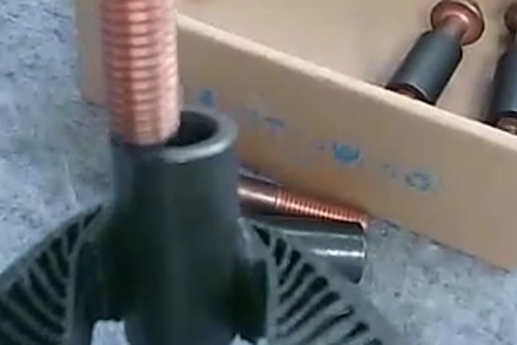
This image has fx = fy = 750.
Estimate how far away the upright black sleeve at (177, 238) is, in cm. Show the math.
Actual size ≈ 1.9 cm
Opposite edges: (111, 238), (244, 238)
Size in the image = 244 − 111 = 133 px
Depth = focal length × actual size ÷ size in the image = 750 × 1.9 ÷ 133 = 10.7 cm
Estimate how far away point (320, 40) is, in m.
0.29
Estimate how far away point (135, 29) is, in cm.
9.1
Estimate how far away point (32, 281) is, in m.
0.10
